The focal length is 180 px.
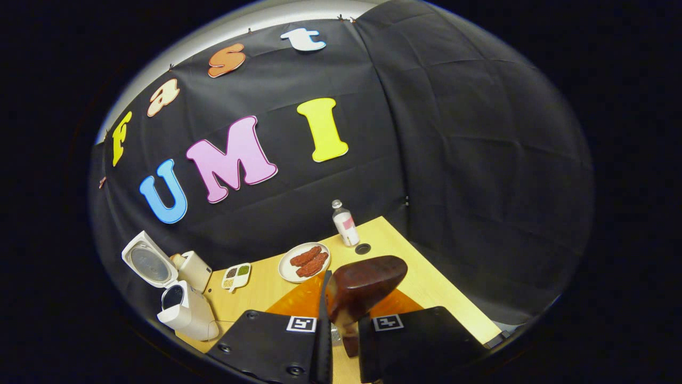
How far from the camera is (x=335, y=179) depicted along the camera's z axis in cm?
75.1

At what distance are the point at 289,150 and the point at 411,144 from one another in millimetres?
555

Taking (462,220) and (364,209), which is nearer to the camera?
(462,220)

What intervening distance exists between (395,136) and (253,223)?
824 mm

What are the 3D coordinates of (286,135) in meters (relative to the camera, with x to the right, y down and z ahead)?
(-0.227, -0.275, 0.626)

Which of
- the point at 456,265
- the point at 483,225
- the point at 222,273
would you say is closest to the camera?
the point at 483,225

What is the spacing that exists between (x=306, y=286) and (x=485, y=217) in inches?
29.05

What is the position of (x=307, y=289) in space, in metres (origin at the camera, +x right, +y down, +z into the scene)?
(-0.025, 0.076, 0.103)

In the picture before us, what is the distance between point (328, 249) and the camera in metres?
0.556

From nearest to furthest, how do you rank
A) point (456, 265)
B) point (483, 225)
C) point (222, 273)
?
point (483, 225) < point (222, 273) < point (456, 265)

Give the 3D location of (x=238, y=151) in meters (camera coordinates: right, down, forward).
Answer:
(-0.419, -0.200, 0.574)

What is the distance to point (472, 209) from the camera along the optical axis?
56.3 centimetres

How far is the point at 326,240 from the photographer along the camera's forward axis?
649 millimetres

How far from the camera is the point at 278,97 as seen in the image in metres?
0.563

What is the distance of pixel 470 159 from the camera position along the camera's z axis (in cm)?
50.7

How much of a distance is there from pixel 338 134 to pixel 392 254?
0.575 m

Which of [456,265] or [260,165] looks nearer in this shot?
[260,165]

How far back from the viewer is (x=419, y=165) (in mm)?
744

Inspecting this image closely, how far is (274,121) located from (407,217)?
916 mm

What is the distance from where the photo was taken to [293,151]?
657mm

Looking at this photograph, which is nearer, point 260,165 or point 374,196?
point 260,165

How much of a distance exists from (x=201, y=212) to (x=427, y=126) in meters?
1.096

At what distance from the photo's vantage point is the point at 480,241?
55.3 centimetres
